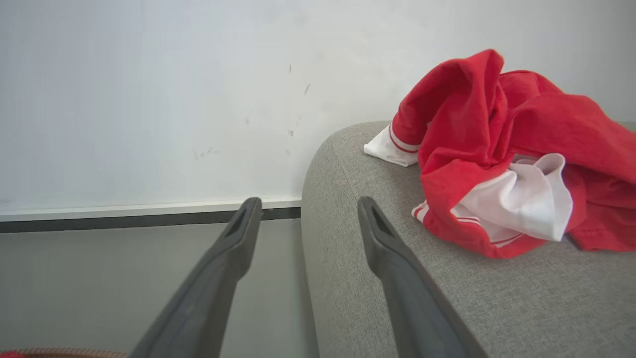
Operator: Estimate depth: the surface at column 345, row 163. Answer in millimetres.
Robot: about 306 mm
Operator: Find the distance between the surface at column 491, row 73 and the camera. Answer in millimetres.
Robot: about 157 mm
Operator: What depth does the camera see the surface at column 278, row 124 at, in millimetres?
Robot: about 499 mm
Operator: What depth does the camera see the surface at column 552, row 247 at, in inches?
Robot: about 7 in
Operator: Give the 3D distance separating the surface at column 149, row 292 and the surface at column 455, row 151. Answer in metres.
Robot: about 0.59 m
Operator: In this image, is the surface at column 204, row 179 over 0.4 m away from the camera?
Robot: yes
